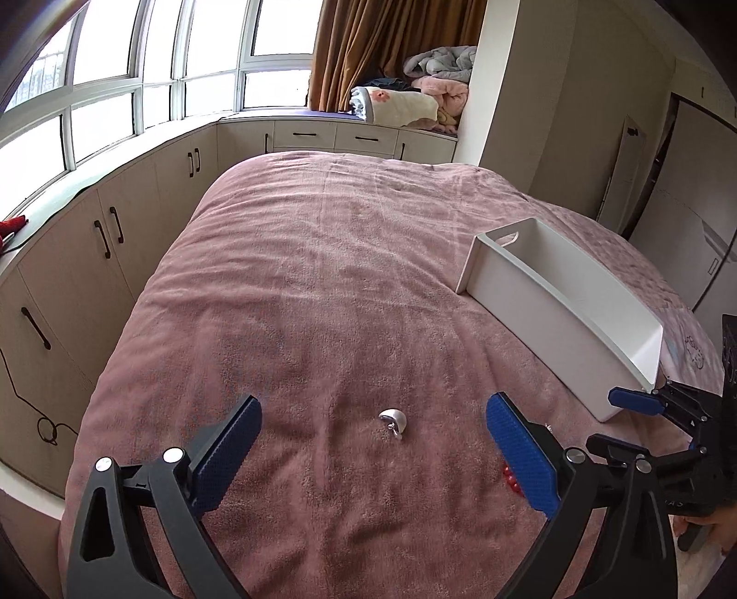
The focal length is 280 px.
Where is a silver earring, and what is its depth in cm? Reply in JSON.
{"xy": [394, 420], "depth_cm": 23.4}
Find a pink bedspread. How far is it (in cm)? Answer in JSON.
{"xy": [323, 277], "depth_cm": 34.3}
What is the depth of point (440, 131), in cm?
142.2
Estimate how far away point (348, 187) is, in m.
0.536
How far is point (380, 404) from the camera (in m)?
0.249
